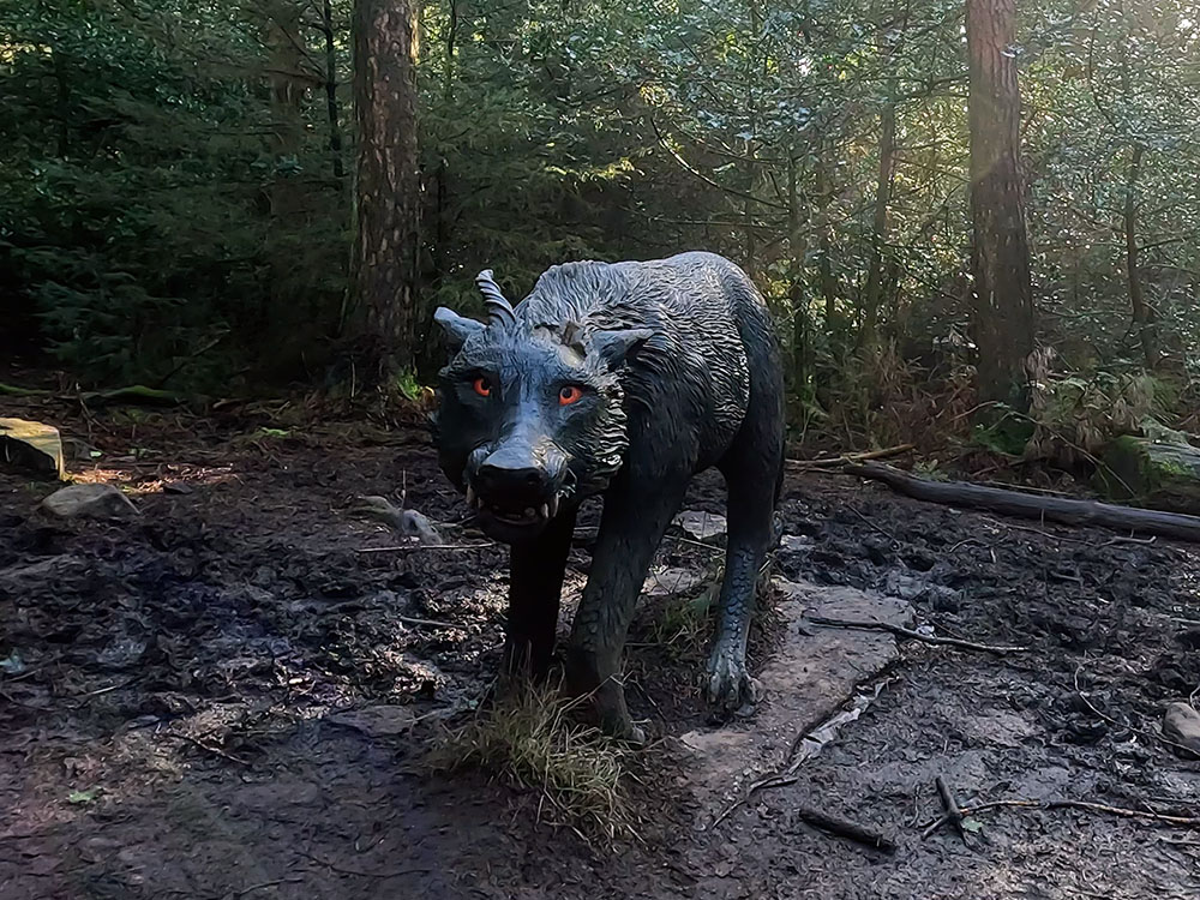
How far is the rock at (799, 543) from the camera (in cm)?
618.0
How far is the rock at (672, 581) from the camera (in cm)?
503.5
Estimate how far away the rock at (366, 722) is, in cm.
360.5
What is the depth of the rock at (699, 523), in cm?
615.2
